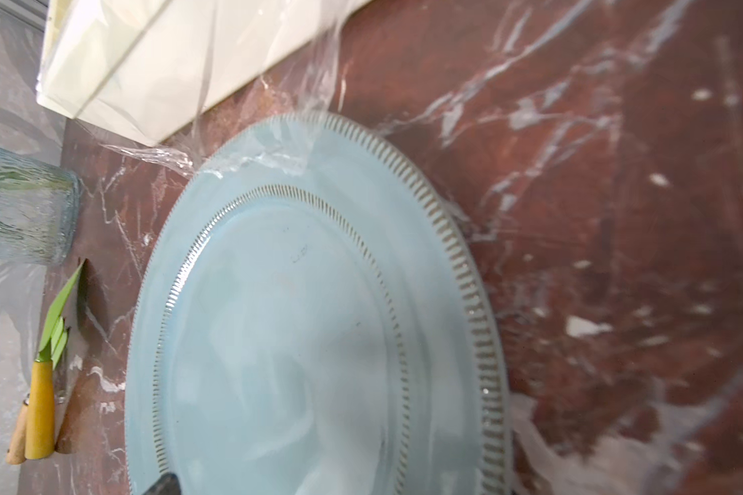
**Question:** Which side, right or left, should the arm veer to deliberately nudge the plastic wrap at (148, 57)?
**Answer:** left

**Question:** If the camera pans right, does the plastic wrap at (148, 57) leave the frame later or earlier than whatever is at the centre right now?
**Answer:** earlier

